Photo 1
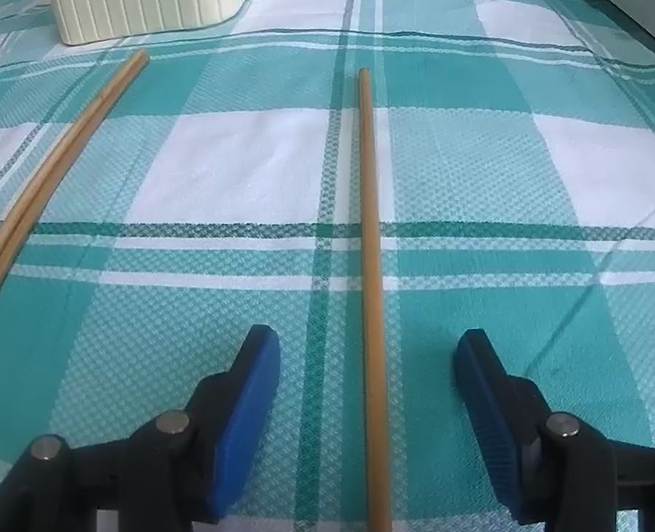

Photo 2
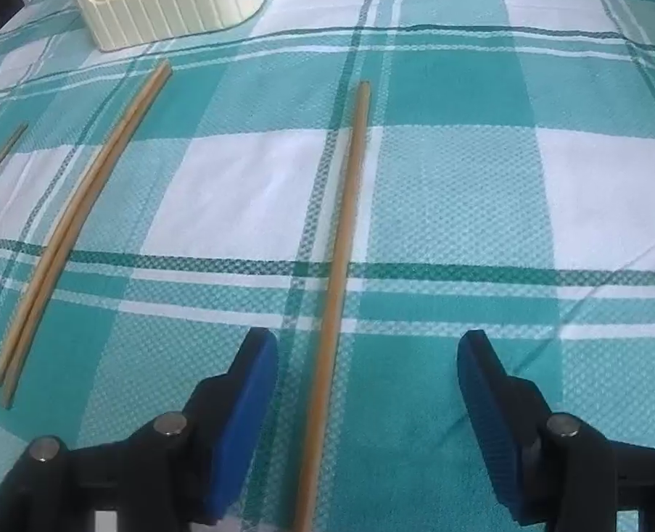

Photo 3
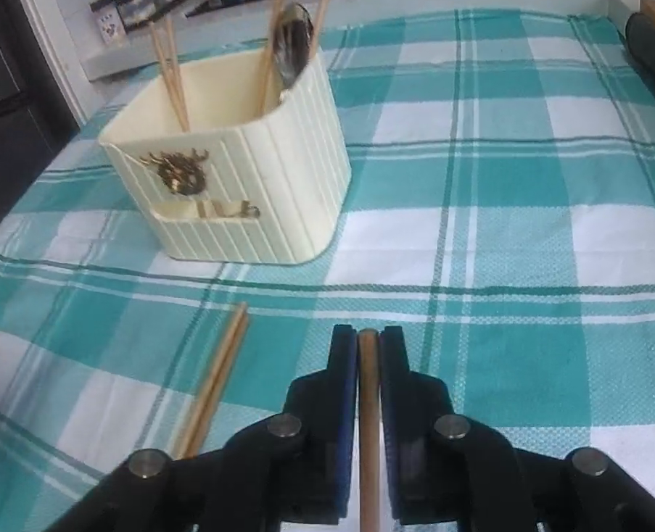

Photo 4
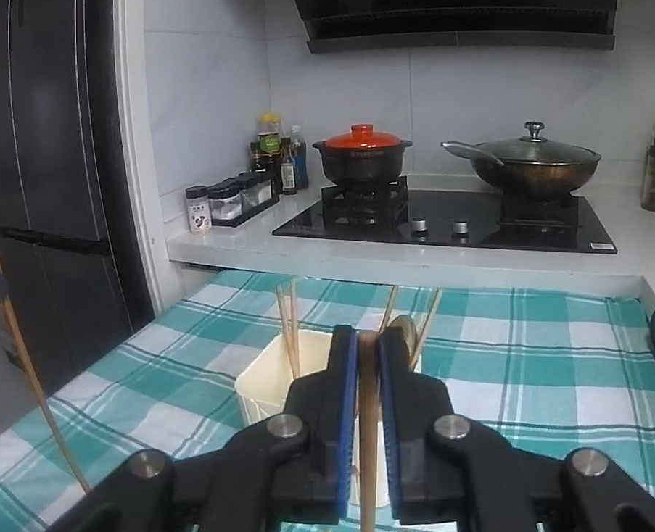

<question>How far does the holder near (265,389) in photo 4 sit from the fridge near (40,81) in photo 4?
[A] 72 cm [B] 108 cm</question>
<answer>[B]</answer>
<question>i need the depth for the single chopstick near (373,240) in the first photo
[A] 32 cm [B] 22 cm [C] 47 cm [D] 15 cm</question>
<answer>[D]</answer>
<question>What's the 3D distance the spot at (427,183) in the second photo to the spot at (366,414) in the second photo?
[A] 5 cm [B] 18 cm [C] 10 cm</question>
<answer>[C]</answer>
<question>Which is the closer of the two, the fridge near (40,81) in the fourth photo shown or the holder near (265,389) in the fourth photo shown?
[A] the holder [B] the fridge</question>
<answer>[A]</answer>
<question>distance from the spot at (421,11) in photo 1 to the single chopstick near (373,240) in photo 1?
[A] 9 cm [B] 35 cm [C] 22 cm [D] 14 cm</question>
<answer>[C]</answer>
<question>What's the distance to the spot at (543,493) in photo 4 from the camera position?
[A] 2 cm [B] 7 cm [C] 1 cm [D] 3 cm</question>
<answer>[B]</answer>
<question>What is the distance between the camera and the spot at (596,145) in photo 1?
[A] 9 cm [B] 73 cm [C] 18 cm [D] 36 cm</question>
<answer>[C]</answer>
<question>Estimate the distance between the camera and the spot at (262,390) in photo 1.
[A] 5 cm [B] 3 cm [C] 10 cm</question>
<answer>[C]</answer>
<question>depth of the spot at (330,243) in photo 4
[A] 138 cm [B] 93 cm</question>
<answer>[B]</answer>
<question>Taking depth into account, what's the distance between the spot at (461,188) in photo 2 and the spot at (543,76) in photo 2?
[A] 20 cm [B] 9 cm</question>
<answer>[B]</answer>
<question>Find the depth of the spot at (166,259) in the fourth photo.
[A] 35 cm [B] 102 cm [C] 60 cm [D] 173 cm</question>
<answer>[B]</answer>
